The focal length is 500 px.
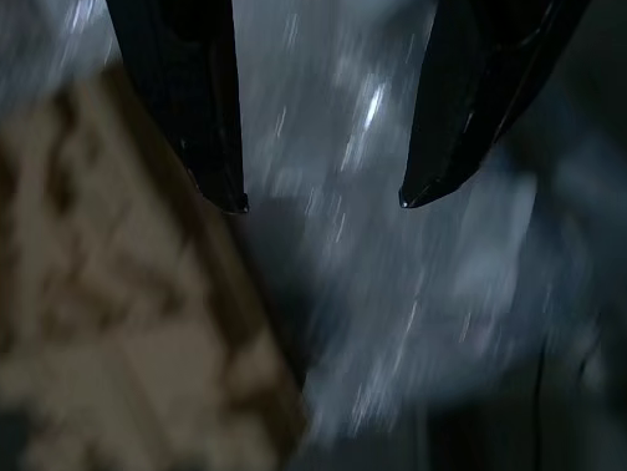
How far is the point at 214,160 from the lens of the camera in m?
0.09

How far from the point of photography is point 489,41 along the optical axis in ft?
0.24

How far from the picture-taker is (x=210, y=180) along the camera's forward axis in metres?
0.10

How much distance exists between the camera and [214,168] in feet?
0.30

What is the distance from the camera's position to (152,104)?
79 millimetres

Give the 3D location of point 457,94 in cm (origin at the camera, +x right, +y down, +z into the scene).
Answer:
(2.4, -2.4, 8.5)

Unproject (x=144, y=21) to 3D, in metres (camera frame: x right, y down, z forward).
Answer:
(-0.023, -0.030, 0.068)

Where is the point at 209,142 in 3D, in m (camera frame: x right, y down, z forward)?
(-0.018, -0.016, 0.086)

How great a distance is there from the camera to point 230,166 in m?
0.09

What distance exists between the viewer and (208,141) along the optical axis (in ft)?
0.28

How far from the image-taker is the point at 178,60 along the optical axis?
0.07 meters

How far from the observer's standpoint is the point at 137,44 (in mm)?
71
